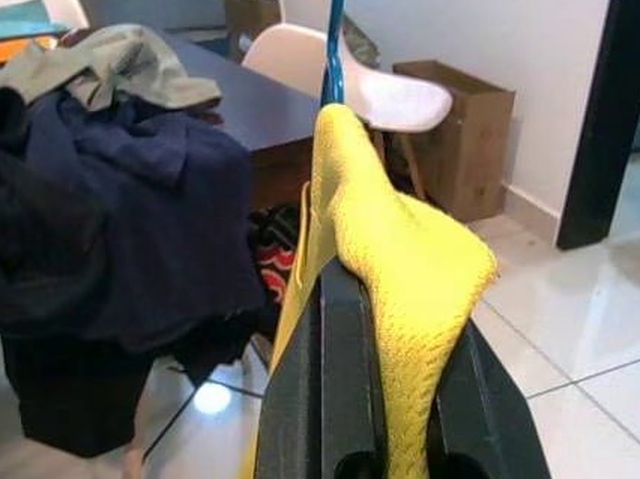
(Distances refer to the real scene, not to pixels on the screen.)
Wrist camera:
For the log: distance between the point at 487,428 and the point at 385,275?
0.9 inches

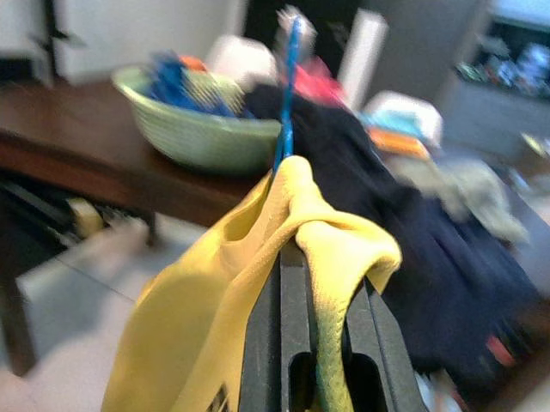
For the log: distance between the point at 31,141 and the point at 234,109?
13.8 inches

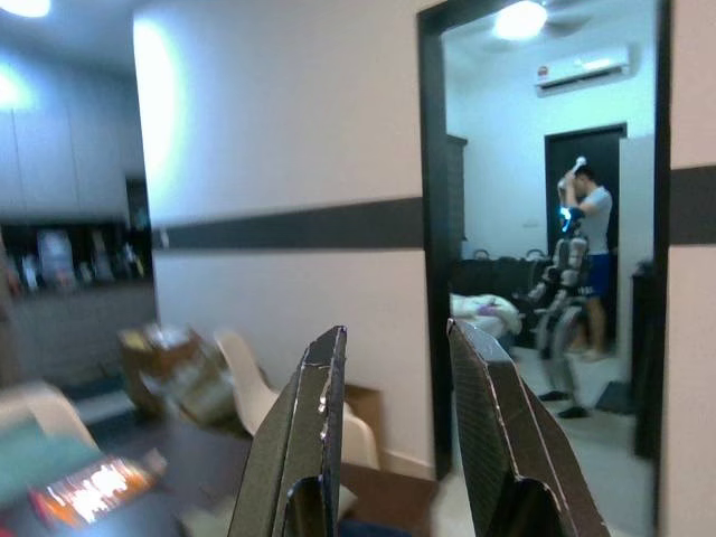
For the log: distance between the point at 308,512 and the point at 499,367?
1.7 inches

